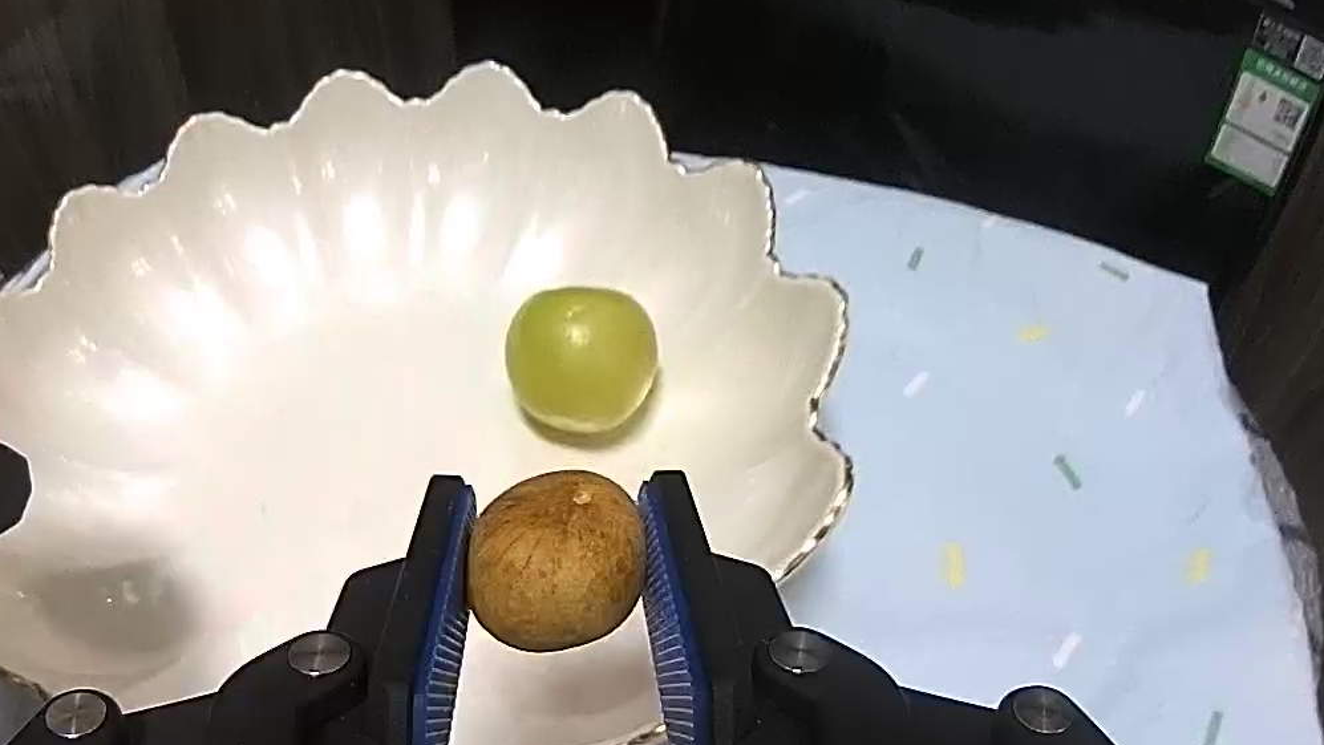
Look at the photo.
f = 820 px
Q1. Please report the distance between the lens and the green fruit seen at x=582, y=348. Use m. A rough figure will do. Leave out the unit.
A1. 0.24

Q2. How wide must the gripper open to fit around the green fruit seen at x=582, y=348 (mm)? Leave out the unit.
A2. 47

